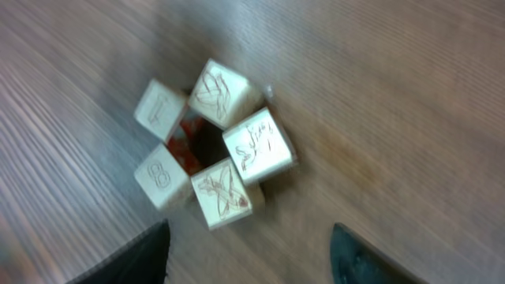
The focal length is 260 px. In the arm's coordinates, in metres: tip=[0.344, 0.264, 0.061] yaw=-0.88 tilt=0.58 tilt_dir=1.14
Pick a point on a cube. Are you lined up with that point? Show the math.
Cube: at (229, 200)
Going straight down, the gripper lands at: (280, 205)
Offset right in the image ≈ -0.024 m
Offset up in the image ≈ 0.006 m
Image right, in the arm's axes = (cos(yaw), sin(yaw)) = (cos(-0.88), sin(-0.88)) = (0.637, -0.771)
Image up, in the arm's axes = (-sin(yaw), cos(yaw)) = (0.771, 0.637)
Move = offset right × image right + offset up × image up = -0.024 × (0.637, -0.771) + 0.006 × (0.771, 0.637) = (-0.011, 0.022) m
New position = tip + move = (0.344, 0.264) + (-0.011, 0.022) = (0.333, 0.286) m
Length of the move = √((-0.011)² + 0.022²) = 0.025 m
Lined up (within 0.02 m)? 0.025 ≥ 0.02, so no
